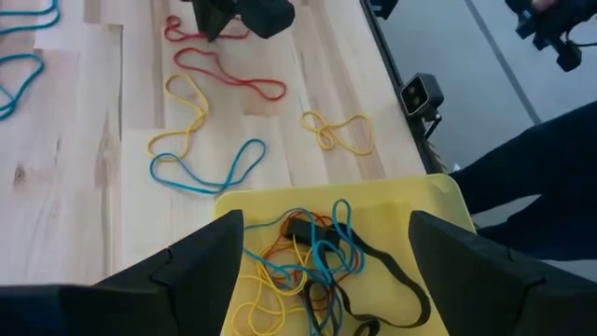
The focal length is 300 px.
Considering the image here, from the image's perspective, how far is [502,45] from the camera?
2.058 metres

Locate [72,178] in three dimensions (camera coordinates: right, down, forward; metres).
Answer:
(-0.223, 0.006, 0.291)

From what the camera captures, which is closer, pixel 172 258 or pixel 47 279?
pixel 172 258

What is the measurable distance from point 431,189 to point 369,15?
0.340 m

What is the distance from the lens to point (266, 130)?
14.58 inches

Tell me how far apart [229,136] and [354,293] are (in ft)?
0.728

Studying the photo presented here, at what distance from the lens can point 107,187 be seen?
0.973 feet

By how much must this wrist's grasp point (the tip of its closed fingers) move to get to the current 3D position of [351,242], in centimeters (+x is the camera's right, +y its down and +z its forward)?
(4.3, 5.5, 21.2)

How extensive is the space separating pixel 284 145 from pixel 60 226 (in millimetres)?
235

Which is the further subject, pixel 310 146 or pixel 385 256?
pixel 310 146

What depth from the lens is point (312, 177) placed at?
359 mm

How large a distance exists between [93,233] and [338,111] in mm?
310

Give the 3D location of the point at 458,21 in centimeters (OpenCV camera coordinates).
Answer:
(108.7, -104.3, 206.5)

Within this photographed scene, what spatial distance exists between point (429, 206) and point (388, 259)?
0.316ft

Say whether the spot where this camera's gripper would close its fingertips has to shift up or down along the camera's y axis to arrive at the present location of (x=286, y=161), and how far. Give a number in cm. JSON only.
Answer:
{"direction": "up", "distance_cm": 3.2}

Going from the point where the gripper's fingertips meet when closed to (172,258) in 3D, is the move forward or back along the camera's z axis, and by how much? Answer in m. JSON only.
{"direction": "back", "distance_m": 0.041}

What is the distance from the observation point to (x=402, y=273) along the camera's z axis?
33.0cm

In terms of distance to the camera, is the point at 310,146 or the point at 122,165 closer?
the point at 122,165

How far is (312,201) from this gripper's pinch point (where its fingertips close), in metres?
0.195

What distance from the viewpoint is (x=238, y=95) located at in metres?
0.381

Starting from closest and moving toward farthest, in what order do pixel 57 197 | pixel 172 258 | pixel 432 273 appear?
pixel 172 258, pixel 432 273, pixel 57 197

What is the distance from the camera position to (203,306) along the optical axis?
72mm

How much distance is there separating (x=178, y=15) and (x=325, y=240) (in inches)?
14.08

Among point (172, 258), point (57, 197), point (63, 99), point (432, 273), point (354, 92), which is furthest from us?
point (354, 92)

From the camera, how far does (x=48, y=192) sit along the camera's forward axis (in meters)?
0.281

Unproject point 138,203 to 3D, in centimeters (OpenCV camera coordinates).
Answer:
(-16.1, 3.1, 29.8)

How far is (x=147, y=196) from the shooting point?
30.3 cm
